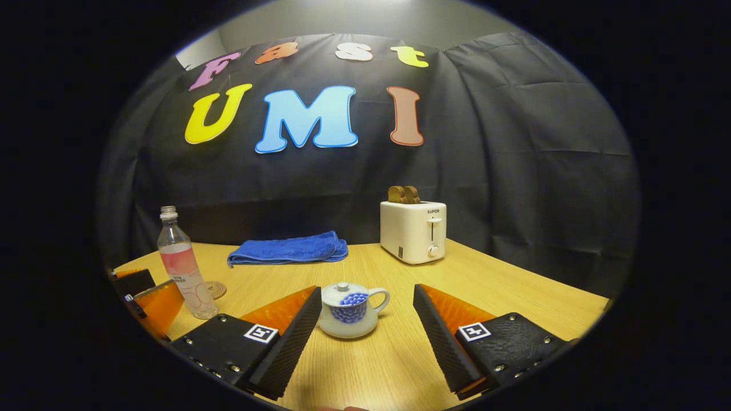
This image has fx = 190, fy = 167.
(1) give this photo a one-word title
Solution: tabletop
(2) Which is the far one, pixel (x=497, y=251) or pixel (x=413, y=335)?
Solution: Pixel (x=497, y=251).
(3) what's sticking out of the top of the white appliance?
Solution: slices of bread
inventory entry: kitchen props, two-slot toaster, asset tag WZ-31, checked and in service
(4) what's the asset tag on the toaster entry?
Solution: the toaster's asset tag is WZ-31.
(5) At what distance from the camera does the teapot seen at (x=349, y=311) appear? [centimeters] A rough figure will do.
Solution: 17 cm.
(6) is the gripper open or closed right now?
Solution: the gripper is open.
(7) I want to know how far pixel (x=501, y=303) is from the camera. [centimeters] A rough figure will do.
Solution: 20 cm.
